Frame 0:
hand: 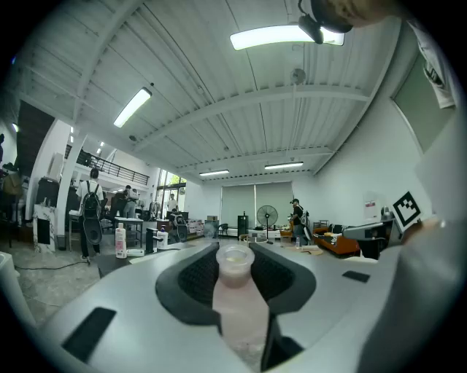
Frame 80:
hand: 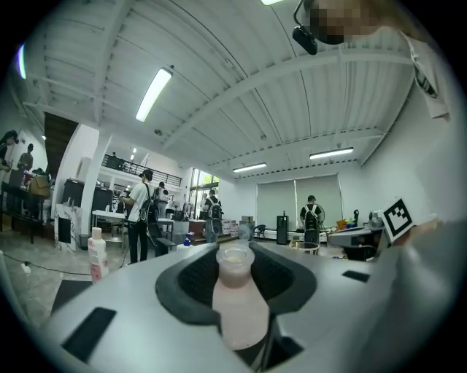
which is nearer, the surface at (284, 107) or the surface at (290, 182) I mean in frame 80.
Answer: Looks like the surface at (284, 107).
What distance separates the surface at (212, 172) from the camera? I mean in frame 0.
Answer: I'd estimate 4.09 m.
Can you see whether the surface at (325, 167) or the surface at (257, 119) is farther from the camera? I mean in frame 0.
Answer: The surface at (325, 167) is the more distant one.
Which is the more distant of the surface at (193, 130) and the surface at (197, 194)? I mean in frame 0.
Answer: The surface at (197, 194) is more distant.
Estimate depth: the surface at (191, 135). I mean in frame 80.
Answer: Roughly 2.66 m from the viewpoint.
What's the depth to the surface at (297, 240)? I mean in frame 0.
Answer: That's 1.79 m.
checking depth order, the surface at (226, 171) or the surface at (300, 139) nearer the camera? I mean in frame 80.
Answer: Closer: the surface at (300, 139)
